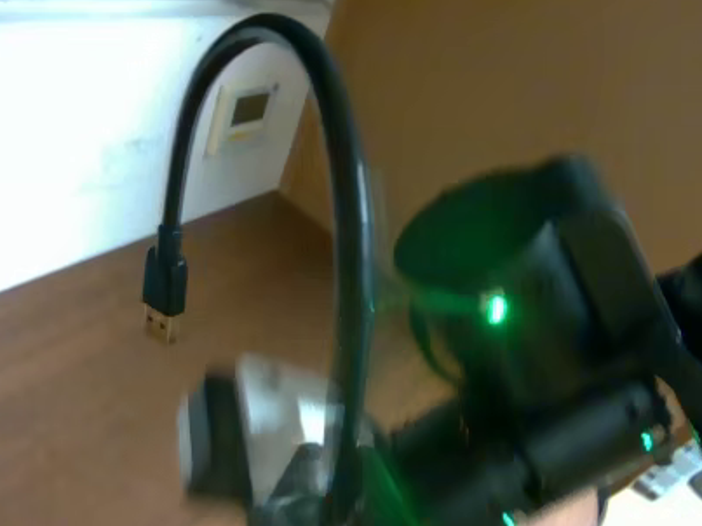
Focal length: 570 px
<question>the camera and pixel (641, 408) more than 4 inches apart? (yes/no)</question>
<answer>yes</answer>
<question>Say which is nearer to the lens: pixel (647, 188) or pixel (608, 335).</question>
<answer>pixel (608, 335)</answer>
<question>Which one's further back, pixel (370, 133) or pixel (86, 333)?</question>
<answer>pixel (370, 133)</answer>
